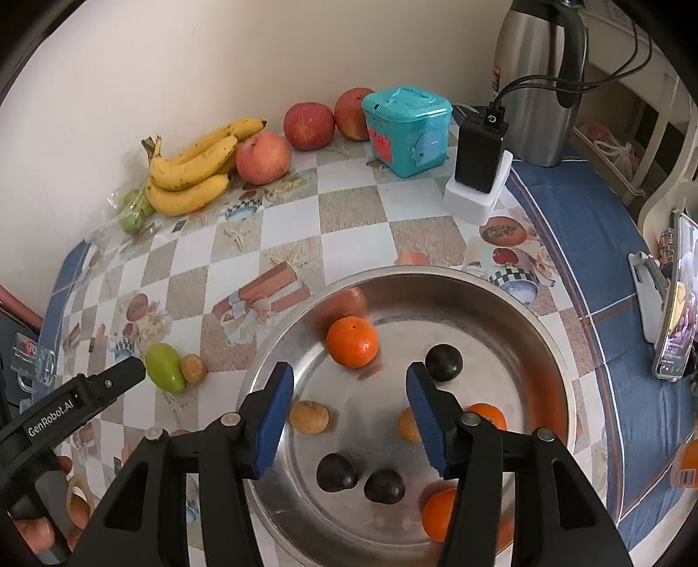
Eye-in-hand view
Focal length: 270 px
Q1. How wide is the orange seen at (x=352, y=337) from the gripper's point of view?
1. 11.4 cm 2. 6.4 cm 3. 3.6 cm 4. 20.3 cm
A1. 3.

